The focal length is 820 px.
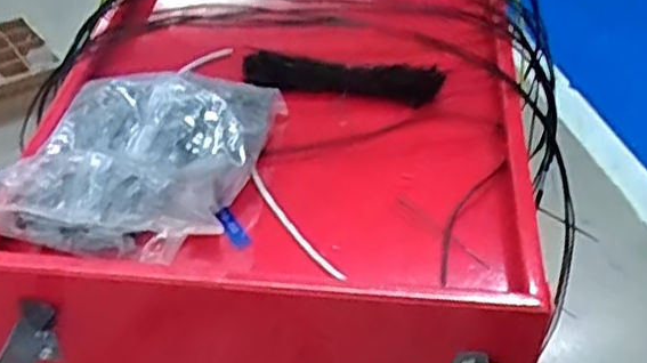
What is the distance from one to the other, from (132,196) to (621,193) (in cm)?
157.1

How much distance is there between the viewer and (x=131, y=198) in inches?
21.16

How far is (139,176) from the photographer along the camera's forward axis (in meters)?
0.538

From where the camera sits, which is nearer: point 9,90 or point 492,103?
point 492,103

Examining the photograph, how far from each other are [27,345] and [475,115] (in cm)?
43.5

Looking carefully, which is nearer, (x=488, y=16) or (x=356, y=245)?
(x=356, y=245)

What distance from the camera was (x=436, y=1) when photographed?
2.688 feet

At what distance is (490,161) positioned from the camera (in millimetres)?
704

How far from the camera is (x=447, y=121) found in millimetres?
761

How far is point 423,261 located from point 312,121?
0.169m

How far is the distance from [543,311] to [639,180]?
4.928ft

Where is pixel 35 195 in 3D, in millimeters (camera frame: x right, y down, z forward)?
(-196, 10, 558)

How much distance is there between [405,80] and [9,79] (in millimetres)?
1660

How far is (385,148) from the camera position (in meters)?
0.714

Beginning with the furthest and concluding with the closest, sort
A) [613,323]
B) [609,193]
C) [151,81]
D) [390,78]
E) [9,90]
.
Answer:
[9,90], [609,193], [613,323], [390,78], [151,81]

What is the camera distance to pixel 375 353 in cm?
74.2

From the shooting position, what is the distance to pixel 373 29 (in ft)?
2.548

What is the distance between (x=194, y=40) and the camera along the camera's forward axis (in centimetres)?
94.8

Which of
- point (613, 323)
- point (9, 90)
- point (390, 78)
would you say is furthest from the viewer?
point (9, 90)

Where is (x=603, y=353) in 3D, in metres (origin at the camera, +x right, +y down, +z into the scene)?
(0.548, 0.336, 1.588)

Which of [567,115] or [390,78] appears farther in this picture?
[567,115]

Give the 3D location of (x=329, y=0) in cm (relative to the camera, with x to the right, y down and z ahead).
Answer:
(0.6, -17.7, 80.5)

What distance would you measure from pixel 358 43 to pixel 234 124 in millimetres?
203
